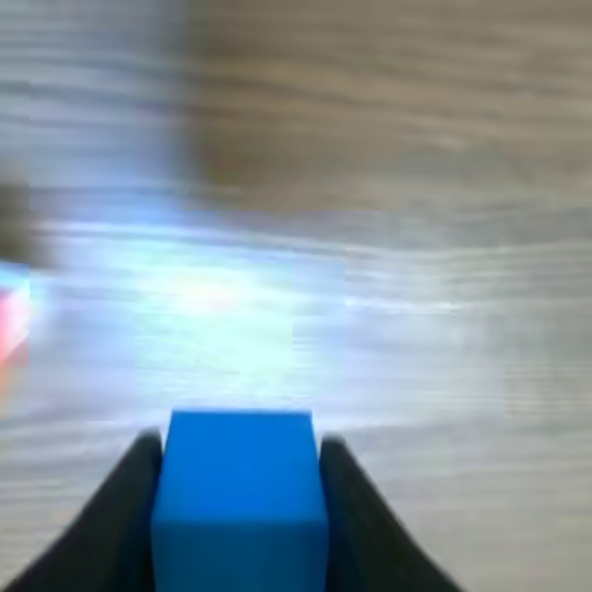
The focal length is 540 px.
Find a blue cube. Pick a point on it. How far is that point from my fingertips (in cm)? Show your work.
Where the fingertips would meet: pixel (239, 467), depth: about 9.9 cm
Blue cube: pixel (237, 512), depth: about 7.5 cm
Ahead = object depth - fingertip depth = 7.5 - 9.9 = -2.4 cm
Right of the fingertips: about 0.0 cm
Down from the fingertips: about -0.1 cm
Straight-line distance = sqrt(ahead^2 + right^2 + down^2) = sqrt((-2.4)^2 + 0.0^2 + (-0.1)^2) = 2.4 cm
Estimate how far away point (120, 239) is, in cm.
19.4
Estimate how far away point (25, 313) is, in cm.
20.4
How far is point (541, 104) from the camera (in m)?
0.176
